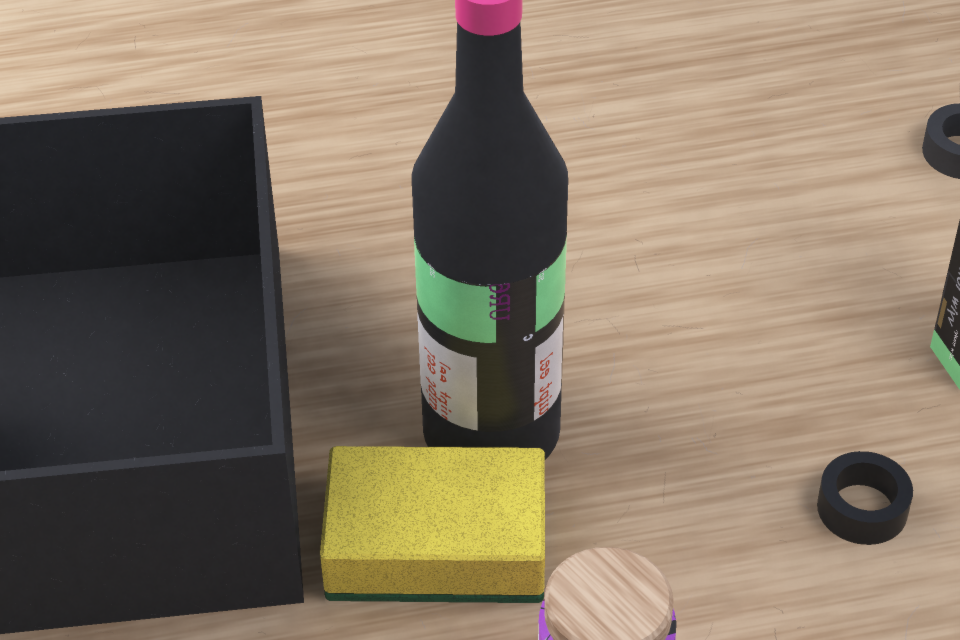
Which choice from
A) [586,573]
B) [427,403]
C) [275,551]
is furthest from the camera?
[427,403]

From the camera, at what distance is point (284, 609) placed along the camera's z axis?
1.006m

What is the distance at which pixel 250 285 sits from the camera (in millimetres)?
1162

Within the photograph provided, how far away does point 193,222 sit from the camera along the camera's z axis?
1.155m

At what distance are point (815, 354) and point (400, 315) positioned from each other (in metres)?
0.240

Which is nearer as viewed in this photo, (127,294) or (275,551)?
(275,551)

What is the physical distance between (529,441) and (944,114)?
378 millimetres

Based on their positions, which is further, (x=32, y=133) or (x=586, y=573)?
(x=32, y=133)

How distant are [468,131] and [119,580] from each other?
285mm

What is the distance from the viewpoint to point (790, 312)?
1147 mm

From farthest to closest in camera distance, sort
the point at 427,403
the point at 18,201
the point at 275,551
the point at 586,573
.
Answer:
1. the point at 18,201
2. the point at 427,403
3. the point at 275,551
4. the point at 586,573

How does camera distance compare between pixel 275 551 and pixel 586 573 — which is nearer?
pixel 586 573

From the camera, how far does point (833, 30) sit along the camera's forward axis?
4.352 ft

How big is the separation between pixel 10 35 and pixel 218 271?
0.920 ft

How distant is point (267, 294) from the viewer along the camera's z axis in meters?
0.993

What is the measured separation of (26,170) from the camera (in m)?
1.111

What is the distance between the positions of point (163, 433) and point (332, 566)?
0.152 m

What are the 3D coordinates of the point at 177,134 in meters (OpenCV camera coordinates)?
(-0.170, -0.104, 1.105)

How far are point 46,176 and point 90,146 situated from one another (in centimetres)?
3.4

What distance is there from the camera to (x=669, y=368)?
3.666ft

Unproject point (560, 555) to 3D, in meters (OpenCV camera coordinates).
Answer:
(0.042, 0.123, 1.028)

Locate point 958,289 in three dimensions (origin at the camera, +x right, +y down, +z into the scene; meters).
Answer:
(0.261, -0.017, 1.075)

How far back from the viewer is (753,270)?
1.171 meters
